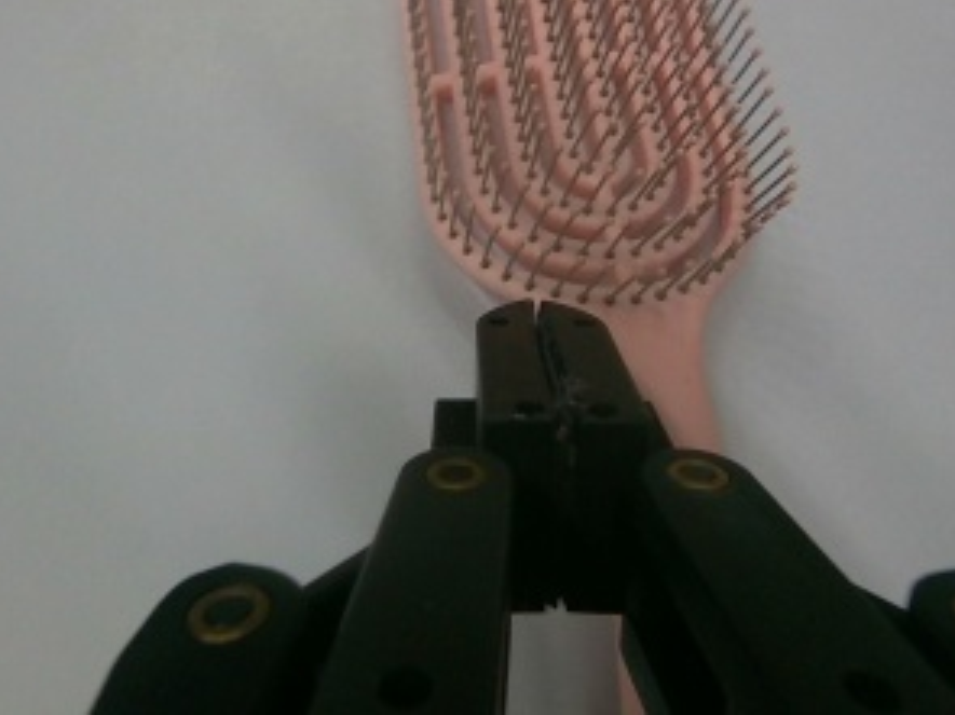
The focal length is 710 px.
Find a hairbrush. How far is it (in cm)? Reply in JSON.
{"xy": [606, 156], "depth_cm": 12.9}
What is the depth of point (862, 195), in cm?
16.1
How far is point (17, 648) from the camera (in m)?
0.129
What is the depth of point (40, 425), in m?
0.139
